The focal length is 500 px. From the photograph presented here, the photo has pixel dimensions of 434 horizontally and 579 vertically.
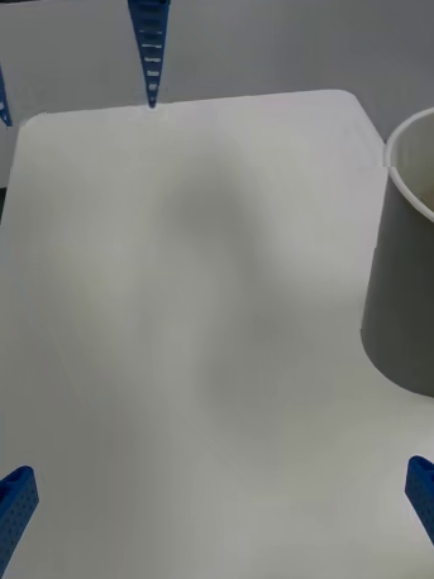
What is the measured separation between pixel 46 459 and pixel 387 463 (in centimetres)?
33.5

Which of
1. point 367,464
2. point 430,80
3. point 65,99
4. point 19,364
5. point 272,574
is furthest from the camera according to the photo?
point 430,80

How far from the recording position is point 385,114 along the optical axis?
2102mm

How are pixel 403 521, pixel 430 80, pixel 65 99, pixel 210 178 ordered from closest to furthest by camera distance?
1. pixel 403 521
2. pixel 210 178
3. pixel 65 99
4. pixel 430 80

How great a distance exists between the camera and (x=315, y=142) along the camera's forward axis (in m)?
0.85

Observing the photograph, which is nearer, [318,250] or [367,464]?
[367,464]

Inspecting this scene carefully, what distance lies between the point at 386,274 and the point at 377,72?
5.804 feet

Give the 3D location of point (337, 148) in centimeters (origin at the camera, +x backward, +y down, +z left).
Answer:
(-84.3, -23.2, -19.9)

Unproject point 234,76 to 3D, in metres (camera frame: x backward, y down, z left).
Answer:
(-1.857, -0.765, -0.065)

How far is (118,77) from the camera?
1.78 meters

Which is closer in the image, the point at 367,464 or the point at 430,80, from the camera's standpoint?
the point at 367,464

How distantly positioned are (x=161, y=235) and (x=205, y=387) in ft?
0.83

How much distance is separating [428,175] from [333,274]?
18.6 centimetres

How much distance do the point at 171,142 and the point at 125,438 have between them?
0.54 meters

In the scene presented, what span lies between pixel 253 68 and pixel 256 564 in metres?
1.77

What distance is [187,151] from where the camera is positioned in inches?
33.09

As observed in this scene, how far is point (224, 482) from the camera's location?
0.46m

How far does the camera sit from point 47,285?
0.63m

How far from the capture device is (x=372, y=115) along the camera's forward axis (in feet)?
6.86

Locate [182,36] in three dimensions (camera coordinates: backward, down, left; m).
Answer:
(-1.720, -0.839, 0.113)

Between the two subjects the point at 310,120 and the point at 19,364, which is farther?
the point at 310,120

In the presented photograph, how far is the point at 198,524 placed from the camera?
43.6 centimetres

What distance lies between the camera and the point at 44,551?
0.41m
